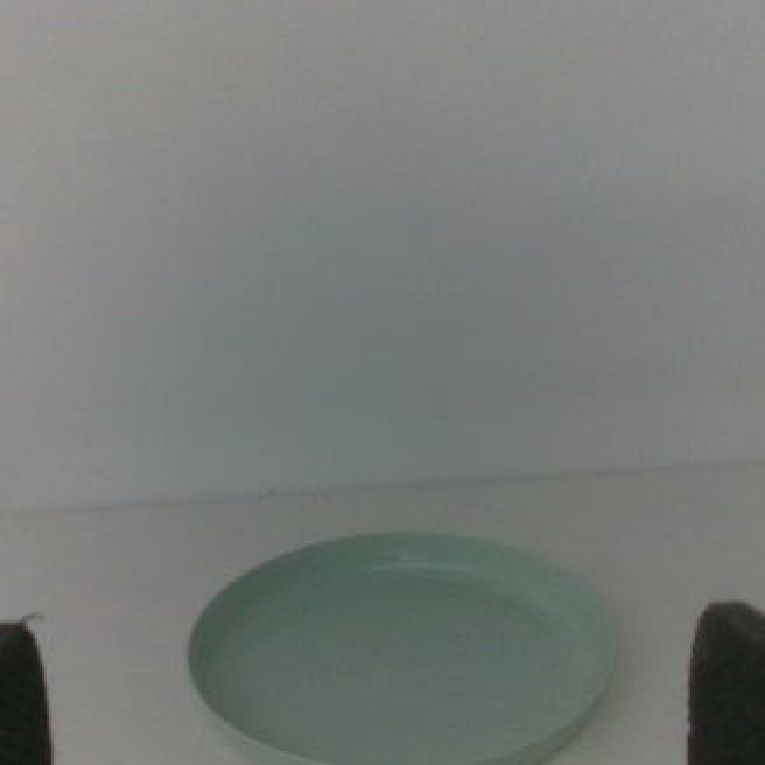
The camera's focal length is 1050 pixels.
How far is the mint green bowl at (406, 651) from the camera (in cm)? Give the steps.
True span ≈ 18.0 cm
Edges: (190, 665), (609, 665)
Span in pixels = 609 − 190 = 419 px
Distance from the camera = focal length × true span ÷ span in pixels = 1050 × 18.0 ÷ 419 = 45.1 cm
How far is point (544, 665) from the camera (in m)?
0.460
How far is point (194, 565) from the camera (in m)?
0.574
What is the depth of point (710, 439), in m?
0.653
